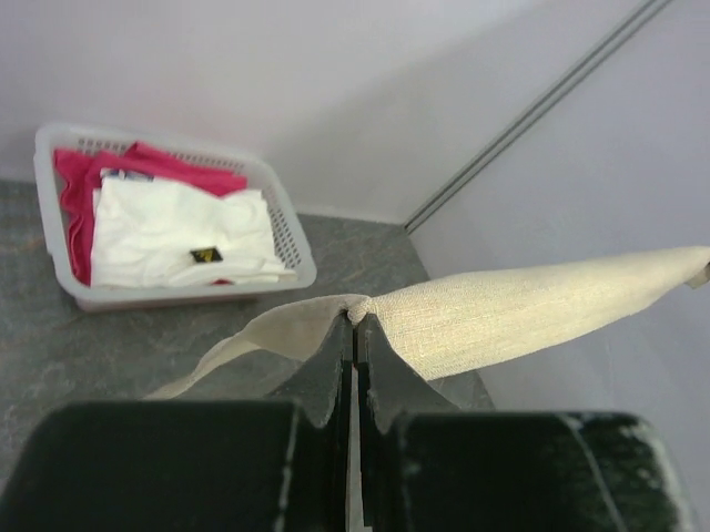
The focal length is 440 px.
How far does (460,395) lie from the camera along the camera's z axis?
35.76 inches

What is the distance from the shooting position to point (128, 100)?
0.574m

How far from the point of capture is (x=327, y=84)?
2.221ft

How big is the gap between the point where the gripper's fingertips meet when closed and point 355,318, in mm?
12

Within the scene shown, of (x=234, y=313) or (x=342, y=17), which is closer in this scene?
(x=342, y=17)

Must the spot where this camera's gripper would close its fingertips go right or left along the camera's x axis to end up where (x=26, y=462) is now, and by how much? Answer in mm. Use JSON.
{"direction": "left", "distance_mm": 23}

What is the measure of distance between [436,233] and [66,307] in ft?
2.692

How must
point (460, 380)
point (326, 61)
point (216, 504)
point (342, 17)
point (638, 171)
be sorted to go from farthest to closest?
point (460, 380) → point (638, 171) → point (326, 61) → point (342, 17) → point (216, 504)

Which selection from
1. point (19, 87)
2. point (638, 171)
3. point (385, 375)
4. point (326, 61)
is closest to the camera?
point (385, 375)

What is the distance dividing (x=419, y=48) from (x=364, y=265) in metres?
0.442

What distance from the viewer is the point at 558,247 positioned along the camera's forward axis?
899 mm

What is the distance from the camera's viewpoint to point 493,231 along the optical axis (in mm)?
1006

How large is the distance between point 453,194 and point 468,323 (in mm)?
935

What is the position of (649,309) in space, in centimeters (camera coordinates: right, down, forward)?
(52.2, 7.6, 78.0)

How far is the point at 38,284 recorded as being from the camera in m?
0.531

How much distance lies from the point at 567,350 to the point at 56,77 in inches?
37.46

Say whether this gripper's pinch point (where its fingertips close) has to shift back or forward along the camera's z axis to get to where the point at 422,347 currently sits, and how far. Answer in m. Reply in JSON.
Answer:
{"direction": "forward", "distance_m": 0.020}

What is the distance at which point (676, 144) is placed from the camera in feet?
2.479

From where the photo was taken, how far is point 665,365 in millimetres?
763

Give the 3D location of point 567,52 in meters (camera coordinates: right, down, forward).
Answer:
(0.394, -0.411, 0.822)

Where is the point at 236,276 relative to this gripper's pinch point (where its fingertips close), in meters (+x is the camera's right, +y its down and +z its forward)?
(-0.169, -0.007, 0.448)

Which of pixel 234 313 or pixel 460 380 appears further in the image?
pixel 460 380

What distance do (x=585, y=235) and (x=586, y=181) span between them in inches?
4.28

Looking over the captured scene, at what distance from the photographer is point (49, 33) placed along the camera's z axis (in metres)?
0.472

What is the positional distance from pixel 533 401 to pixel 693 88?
65.6 centimetres

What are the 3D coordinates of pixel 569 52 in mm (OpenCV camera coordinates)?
(400, -413, 825)
